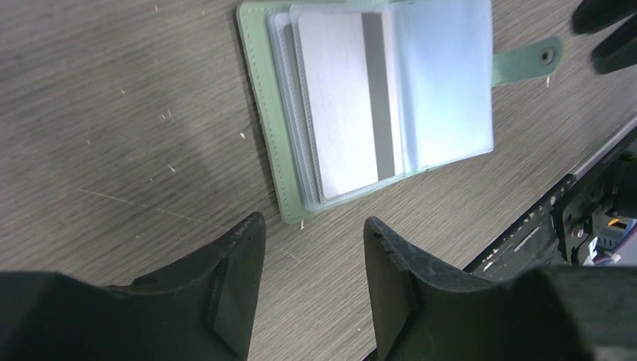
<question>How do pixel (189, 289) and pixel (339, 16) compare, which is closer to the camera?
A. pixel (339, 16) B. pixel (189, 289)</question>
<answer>B</answer>
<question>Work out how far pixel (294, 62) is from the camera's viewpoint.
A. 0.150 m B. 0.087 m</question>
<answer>A</answer>
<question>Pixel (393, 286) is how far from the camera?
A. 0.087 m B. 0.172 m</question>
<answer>A</answer>
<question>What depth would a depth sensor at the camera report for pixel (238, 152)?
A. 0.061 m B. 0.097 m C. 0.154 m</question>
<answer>C</answer>
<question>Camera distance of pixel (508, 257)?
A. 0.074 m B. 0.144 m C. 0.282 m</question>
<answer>C</answer>
